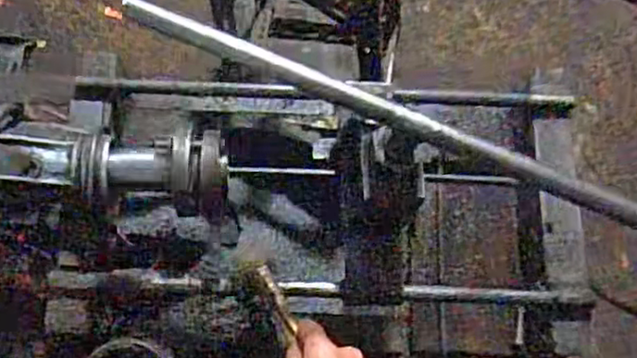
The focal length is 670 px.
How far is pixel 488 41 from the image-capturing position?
1590 millimetres

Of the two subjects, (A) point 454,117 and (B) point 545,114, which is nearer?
(B) point 545,114

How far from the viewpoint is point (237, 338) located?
64.1 centimetres

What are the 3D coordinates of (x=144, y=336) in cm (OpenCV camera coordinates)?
(-17.0, 15.3, 64.0)

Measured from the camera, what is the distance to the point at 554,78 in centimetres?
166.6

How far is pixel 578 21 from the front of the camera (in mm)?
1618

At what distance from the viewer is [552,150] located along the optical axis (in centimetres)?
71.9

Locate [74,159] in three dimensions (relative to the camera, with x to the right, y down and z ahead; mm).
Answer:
(-224, -18, 594)

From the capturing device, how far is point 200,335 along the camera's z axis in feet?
2.09

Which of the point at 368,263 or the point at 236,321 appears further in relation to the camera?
the point at 368,263

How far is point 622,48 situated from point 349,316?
1.20 metres

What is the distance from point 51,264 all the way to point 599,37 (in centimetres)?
141.2

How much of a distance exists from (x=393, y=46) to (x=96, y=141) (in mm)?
924

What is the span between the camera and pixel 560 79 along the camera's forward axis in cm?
165.3

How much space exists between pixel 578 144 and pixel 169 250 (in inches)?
45.43

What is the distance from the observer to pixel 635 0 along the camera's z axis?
161.2 cm

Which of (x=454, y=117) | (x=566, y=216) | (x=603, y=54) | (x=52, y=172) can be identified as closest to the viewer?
(x=52, y=172)

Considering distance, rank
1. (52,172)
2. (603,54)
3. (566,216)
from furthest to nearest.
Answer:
(603,54) → (566,216) → (52,172)

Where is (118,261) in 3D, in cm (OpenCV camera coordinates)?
(-19.8, 8.1, 64.4)

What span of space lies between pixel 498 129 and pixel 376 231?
0.18 m

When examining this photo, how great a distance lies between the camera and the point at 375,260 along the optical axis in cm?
72.9

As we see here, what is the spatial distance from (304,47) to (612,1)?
2.368 ft

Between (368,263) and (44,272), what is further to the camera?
(368,263)
